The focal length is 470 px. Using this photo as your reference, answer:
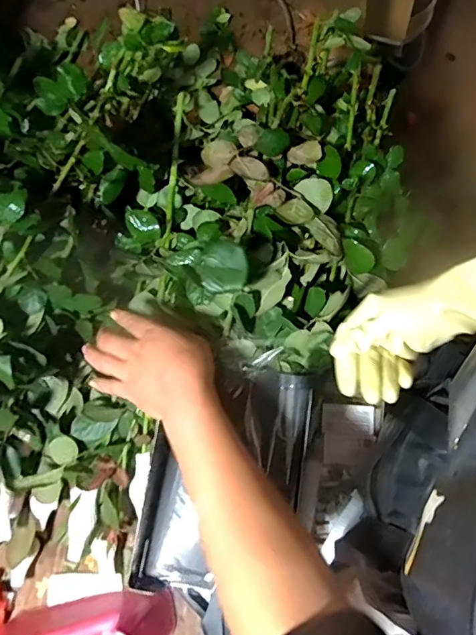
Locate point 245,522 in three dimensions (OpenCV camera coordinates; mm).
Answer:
(9, 152, 382)

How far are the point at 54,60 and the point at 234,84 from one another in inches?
12.06

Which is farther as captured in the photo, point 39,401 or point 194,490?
point 39,401

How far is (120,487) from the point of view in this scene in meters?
0.62

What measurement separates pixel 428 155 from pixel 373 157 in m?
1.00

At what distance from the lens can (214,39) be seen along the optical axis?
767 millimetres

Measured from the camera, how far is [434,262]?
1.49 m

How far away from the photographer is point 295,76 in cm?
73.1

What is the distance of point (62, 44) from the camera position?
2.616ft

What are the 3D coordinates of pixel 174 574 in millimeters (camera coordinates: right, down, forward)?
(-56, 248, 512)

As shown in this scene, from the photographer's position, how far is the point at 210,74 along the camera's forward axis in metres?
0.76

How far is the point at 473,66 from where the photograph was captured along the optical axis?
1521 mm

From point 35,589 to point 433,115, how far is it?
5.250ft

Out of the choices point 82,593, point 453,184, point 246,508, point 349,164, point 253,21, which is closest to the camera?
point 246,508

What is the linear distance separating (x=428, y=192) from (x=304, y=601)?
54.24 inches

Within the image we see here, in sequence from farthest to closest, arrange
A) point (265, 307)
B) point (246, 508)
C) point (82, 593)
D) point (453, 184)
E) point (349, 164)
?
1. point (453, 184)
2. point (82, 593)
3. point (349, 164)
4. point (265, 307)
5. point (246, 508)

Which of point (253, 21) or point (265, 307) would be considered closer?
point (265, 307)

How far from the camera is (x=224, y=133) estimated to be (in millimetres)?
658

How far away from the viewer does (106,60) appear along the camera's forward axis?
0.56m

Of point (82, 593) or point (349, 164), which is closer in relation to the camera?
point (349, 164)

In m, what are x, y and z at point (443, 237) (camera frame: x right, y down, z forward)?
(0.687, -0.269, 1.470)

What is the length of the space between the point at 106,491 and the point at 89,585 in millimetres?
135

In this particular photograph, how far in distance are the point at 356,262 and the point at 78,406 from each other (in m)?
0.40
